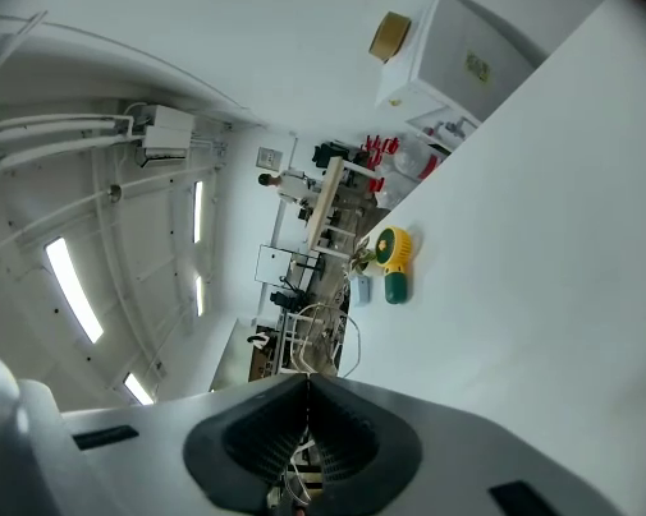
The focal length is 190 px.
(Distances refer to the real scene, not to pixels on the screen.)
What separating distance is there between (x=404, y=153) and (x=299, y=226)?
164.30 inches

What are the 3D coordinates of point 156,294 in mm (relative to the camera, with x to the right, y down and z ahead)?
(-3669, 739, 3372)

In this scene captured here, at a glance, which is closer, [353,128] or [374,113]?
[374,113]

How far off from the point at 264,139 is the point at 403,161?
435.2 cm

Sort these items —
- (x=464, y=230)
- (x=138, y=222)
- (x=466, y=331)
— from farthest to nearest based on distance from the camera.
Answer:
(x=138, y=222) → (x=464, y=230) → (x=466, y=331)

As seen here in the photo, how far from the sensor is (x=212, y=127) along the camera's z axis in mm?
3594

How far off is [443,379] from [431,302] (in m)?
0.114

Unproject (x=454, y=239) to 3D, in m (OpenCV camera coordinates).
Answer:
(0.196, -0.031, 0.261)

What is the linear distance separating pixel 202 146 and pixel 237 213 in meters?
1.992

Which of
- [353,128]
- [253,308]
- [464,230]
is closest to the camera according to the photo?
[464,230]

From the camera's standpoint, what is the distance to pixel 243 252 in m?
5.411

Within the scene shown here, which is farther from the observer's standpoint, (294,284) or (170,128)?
(294,284)

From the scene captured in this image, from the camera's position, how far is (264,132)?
171.40 inches

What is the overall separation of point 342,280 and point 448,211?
309.7 cm

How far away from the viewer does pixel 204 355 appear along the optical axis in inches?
163.52

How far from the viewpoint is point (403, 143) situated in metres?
1.338

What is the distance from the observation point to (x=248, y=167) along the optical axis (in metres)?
4.646

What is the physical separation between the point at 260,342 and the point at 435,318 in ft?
16.943

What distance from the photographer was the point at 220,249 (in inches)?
209.72

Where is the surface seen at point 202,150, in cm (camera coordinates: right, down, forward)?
(-260.2, -245.6, 358.3)

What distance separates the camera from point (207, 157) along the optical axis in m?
3.898

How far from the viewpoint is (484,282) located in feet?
0.644

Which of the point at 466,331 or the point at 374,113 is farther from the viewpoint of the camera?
the point at 374,113
